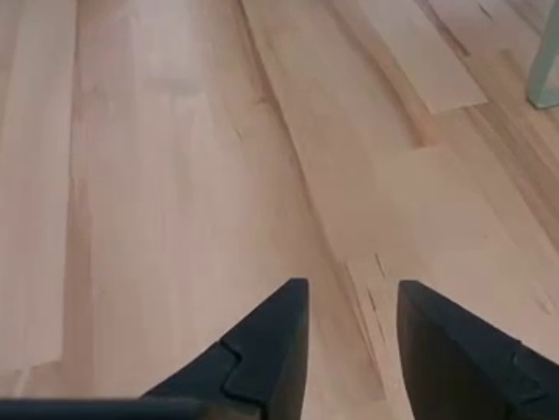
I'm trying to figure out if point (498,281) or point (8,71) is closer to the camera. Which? point (498,281)
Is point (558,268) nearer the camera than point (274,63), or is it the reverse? point (558,268)
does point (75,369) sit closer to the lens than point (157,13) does yep
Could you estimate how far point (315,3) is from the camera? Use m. about 0.423 m
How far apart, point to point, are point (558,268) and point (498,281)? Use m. about 0.032 m
